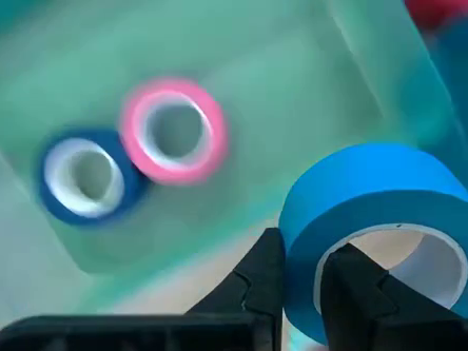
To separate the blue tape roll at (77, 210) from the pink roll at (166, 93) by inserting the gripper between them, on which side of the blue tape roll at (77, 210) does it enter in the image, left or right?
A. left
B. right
B
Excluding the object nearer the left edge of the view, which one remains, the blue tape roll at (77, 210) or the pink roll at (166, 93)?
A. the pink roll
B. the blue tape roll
A
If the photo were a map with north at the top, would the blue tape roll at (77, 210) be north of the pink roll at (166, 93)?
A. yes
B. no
B
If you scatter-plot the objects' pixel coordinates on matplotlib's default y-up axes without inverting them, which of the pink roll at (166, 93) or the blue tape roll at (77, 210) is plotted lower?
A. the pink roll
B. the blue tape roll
A
